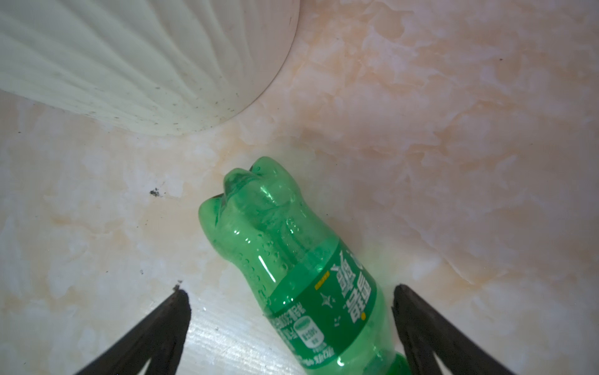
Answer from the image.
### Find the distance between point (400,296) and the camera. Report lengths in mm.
92 mm

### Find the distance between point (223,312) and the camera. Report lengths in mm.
162 mm

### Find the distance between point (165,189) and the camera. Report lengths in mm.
174 mm

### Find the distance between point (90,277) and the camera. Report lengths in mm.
171 mm

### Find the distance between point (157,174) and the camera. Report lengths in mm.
176 mm

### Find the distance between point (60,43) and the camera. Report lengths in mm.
69 mm

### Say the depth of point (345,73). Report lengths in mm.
174 mm

